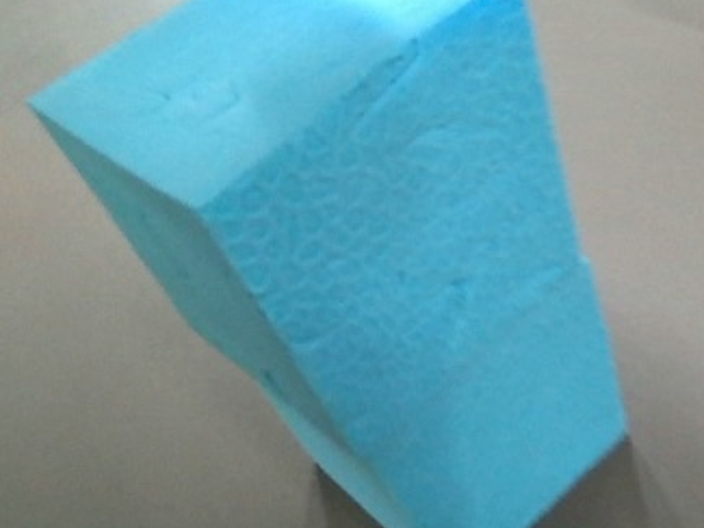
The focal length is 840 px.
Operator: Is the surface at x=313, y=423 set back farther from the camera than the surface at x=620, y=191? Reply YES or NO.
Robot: NO
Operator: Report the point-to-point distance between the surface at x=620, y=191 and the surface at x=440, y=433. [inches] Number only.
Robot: 5.6
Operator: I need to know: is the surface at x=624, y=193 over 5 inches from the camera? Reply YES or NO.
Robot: YES
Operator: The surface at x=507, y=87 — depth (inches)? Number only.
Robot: 5.2
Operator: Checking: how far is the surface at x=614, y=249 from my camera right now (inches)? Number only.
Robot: 9.7
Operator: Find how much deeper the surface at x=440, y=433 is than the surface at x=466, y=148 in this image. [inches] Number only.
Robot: 0.9
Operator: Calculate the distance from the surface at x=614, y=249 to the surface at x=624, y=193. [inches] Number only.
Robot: 1.0
